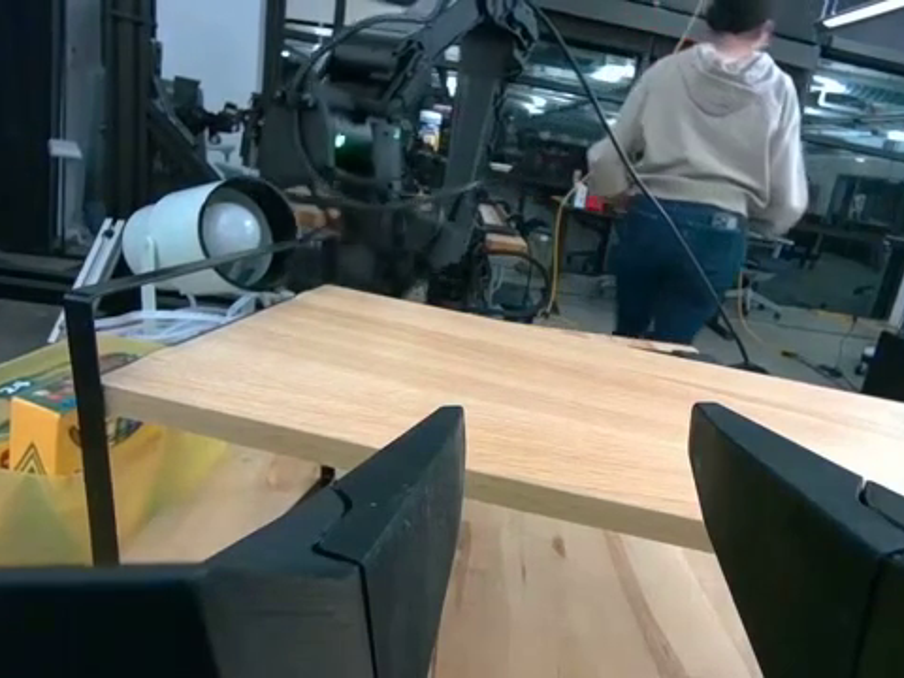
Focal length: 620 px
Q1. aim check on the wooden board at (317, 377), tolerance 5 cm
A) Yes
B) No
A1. B

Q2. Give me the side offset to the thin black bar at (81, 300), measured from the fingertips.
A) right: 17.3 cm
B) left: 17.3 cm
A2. B

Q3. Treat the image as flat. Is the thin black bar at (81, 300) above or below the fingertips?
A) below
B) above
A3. B

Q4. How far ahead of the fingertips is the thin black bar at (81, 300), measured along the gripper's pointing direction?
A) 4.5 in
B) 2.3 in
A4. A

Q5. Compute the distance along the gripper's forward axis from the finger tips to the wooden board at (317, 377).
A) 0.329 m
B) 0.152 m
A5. B

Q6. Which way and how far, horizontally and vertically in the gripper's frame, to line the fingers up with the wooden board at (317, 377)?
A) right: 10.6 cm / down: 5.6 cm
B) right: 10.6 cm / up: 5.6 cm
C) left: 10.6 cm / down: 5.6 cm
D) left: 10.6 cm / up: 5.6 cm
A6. C

